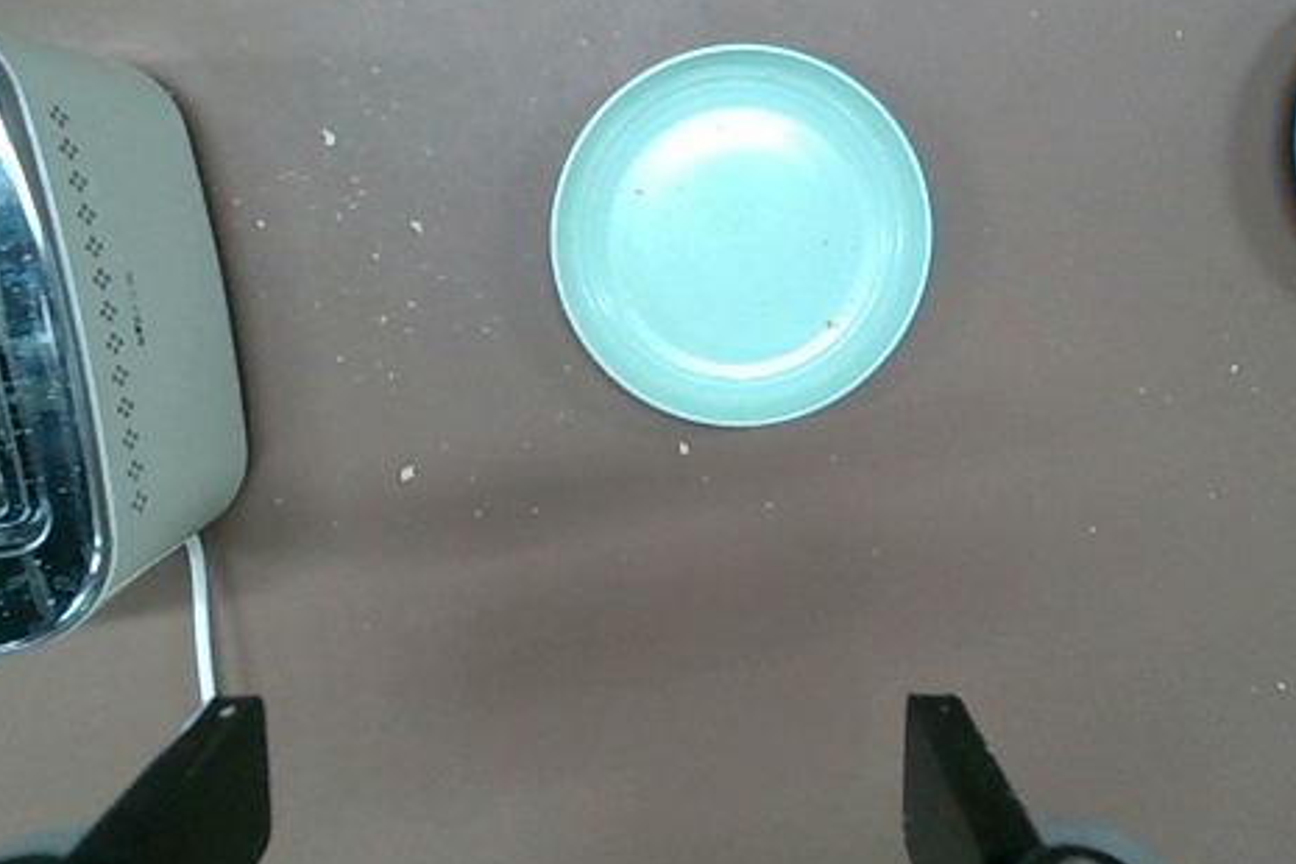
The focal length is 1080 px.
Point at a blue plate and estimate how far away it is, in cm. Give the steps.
Position in the image: (739, 216)
Edges: (606, 369), (874, 101)
Size in the image = √((874 - 606)² + (369 - 101)²) = 379 px
True size ≈ 19.8 cm
Distance from the camera = focal length · true size / size in the image = 1080 · 19.8 / 379 = 56.4 cm
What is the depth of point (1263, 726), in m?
0.623
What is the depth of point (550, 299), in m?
0.586
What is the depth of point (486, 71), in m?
0.573
